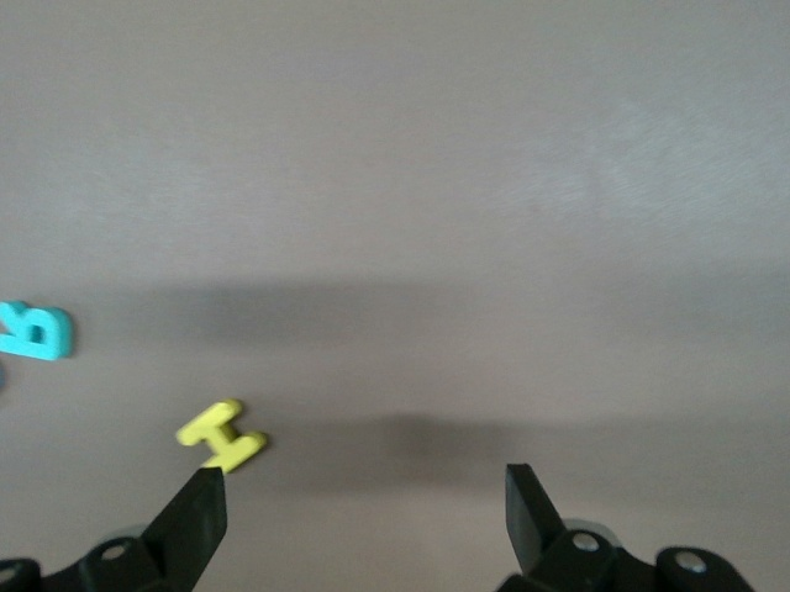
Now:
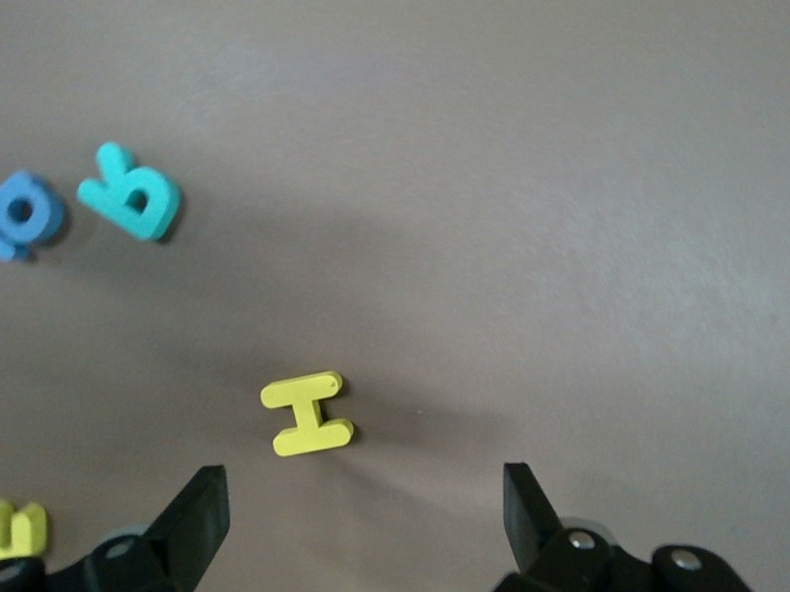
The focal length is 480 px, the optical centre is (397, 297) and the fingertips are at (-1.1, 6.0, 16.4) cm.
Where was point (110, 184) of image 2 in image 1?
[12, 330]
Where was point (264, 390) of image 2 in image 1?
[178, 433]
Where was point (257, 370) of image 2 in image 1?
[174, 421]
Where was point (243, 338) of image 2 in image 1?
[153, 402]
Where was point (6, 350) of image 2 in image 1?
out of view
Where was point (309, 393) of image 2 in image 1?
[212, 422]
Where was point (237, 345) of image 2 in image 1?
[151, 409]
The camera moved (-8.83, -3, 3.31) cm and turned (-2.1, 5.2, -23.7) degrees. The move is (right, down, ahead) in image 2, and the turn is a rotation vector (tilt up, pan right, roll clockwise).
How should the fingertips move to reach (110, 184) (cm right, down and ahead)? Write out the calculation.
Match in image 1: (12, 330)
Lens distortion: small
Without the rotation = (12, 330) rotated by (2.1, -5.2, 23.7) degrees = (-41, 134)
Disparity in x = -41 − 110 = -151 px
Pixels from centre = -41 − 397 = -438 px
Depth = (focal length × move right − pixels from centre × move ahead) / disparity = (480 × (-8.83) − (-438) × 3.31) / (-151) = (-4238.4 − (-1449.78)) / (-151) = -2788.62 / (-151) = 18.5 cm
Right of the camera = (x − centre x) × depth / focal length = (110 − 397) × 18.5 / 480 = -11.1 cm
Down from the camera = (y − centre y) × depth / focal length = (184 − 297) × 18.5 / 480 = -4.4 cm
From the fingertips = (right, down, depth) − fingertips = (-11.1, -4.4, 18.5) − (-1.1, 6.0, 16.4) = (-10.0, -10.4, 2.1) cm
Between the fingers? no
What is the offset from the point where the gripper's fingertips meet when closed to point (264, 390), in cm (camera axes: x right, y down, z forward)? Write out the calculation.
Match in image 1: (178, 433)
Lens distortion: small
Without the rotation = (178, 433) rotated by (2.1, -5.2, 23.7) degrees = (91, 308)
Disparity in x = 91 − 264 = -173 px
Pixels from centre = 91 − 397 = -306 px
Depth = (focal length × move right − pixels from centre × move ahead) / disparity = (480 × (-8.83) − (-306) × 3.31) / (-173) = (-4238.4 − (-1012.86)) / (-173) = -3225.54 / (-173) = 18.6 cm
Right of the camera = (x − centre x) × depth / focal length = (264 − 397) × 18.6 / 480 = -5.2 cm
Down from the camera = (y − centre y) × depth / focal length = (390 − 297) × 18.6 / 480 = 3.6 cm
From the fingertips = (right, down, depth) − fingertips = (-5.2, 3.6, 18.6) − (-1.1, 6.0, 16.4) = (-4.1, -2.4, 2.2) cm
Between the fingers? no
